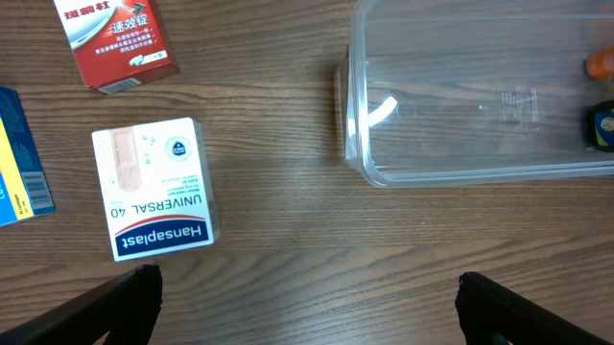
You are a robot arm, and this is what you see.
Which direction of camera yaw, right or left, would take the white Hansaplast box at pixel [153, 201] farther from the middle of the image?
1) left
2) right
2
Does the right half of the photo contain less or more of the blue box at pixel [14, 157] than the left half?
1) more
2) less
2
